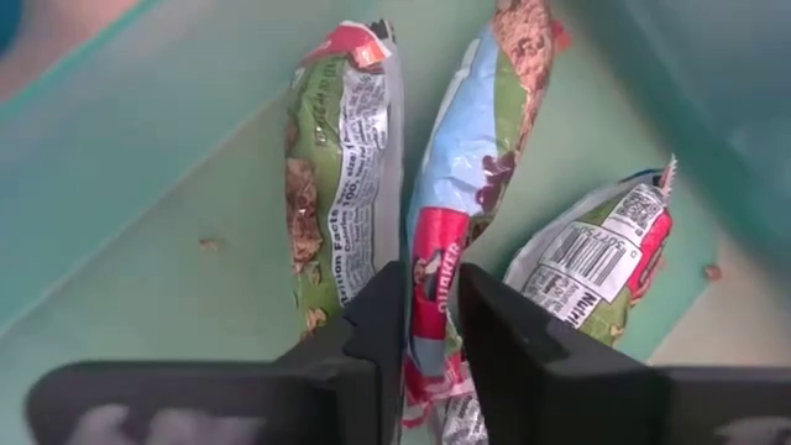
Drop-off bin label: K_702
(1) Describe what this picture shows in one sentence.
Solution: A black gripper is reaching toward several wrapped Quaker snack bars lying on a pale green surface.
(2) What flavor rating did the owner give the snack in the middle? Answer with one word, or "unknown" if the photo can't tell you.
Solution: Unknown
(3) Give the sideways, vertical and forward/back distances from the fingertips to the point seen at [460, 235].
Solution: Roughly 5 millimetres to the right, 19 millimetres up and 8 millimetres back.
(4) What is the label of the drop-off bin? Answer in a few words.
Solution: K_702
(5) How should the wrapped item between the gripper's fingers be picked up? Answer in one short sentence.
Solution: Grip it gently across its narrow width so the contents don't get crushed.
